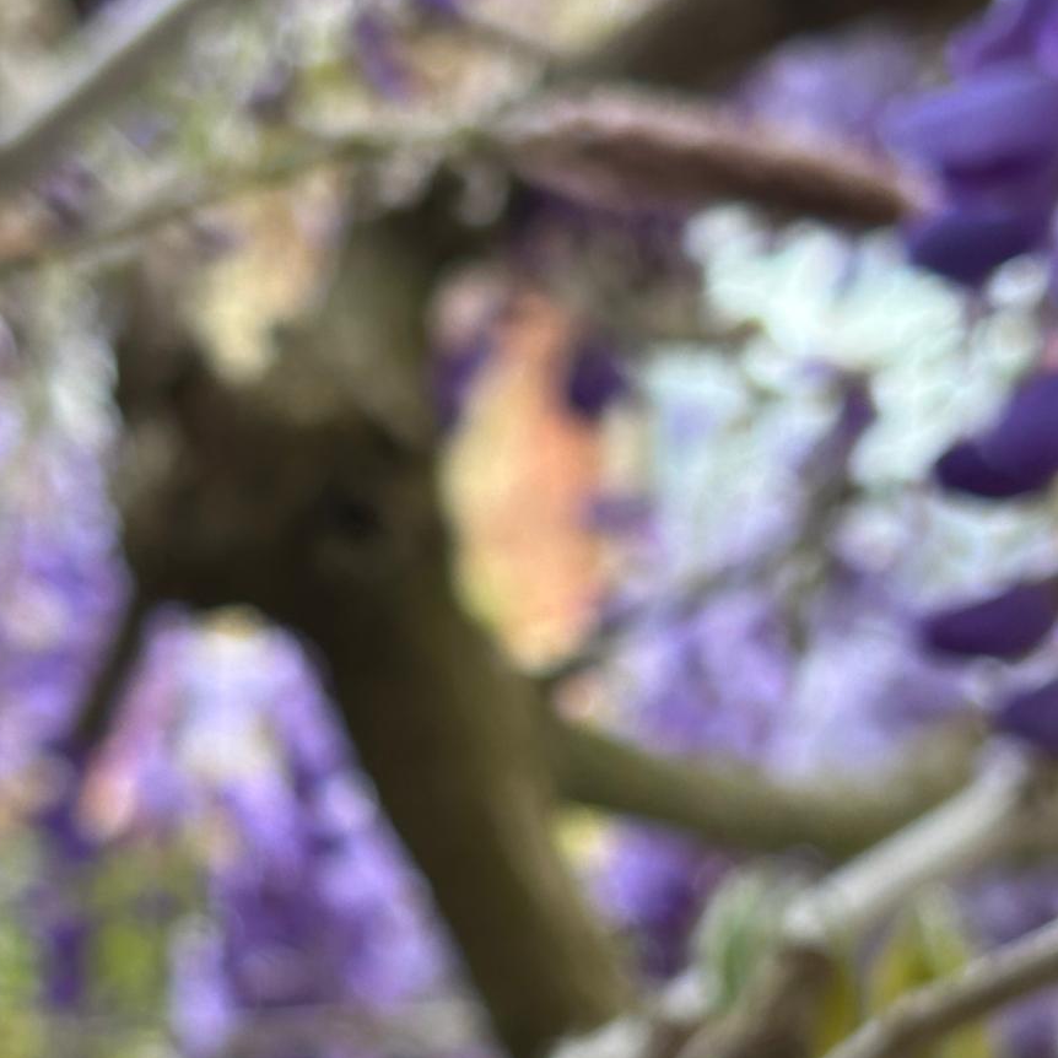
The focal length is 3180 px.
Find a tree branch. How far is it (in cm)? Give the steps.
Location: (372, 642)
Endpoints: (160, 313), (595, 1025)
Apparent span = √((595 - 160)² + (1025 - 313)²) = 834 px
True span ≈ 21.6 cm
Depth = focal length · true span / apparent span = 3180 · 21.6 / 834 = 82.4 cm
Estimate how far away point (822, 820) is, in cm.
90.6
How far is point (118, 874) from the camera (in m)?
1.220
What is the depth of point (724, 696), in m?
1.168
